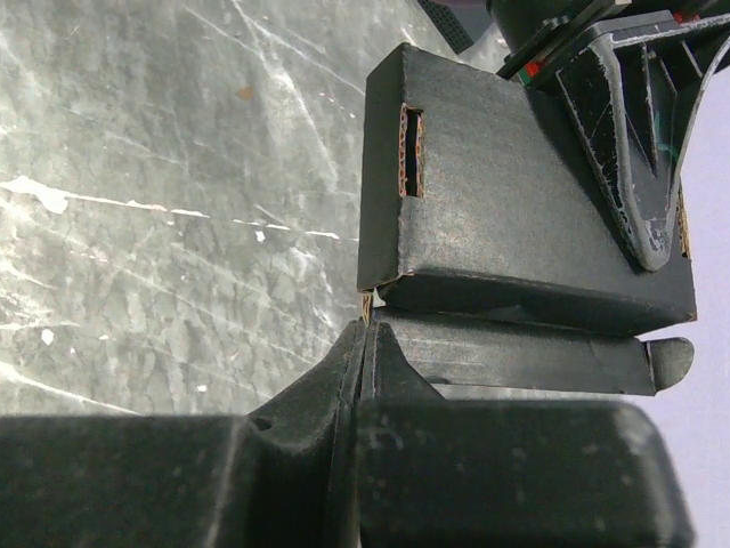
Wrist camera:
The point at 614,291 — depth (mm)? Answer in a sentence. Its depth is about 169 mm.
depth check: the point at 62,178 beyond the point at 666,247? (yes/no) yes
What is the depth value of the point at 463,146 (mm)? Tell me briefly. 158 mm or so.
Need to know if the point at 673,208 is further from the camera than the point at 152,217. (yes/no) no
